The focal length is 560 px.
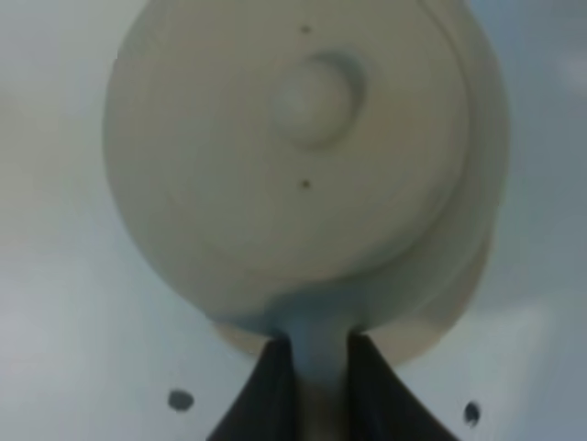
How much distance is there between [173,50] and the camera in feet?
0.521

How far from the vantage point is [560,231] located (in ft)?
0.722

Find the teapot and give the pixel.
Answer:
(303, 164)

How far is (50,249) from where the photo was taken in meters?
0.205

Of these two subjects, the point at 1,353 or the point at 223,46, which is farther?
the point at 1,353

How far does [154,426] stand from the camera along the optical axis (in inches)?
8.45

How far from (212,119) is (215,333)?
0.089 m

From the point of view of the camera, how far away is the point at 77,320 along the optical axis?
0.209m

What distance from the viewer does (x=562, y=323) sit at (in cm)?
22.5

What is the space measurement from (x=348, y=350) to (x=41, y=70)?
0.155m

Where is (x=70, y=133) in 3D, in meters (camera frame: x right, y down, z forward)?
(-0.080, -0.031, 0.201)

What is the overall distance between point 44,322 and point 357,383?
0.497ft

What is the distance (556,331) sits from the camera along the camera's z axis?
0.739ft

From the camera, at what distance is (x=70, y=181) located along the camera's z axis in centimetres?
20.3

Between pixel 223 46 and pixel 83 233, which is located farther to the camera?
pixel 83 233

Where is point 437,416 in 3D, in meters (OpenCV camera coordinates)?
(0.057, 0.078, 0.224)

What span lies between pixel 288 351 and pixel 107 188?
0.404 ft
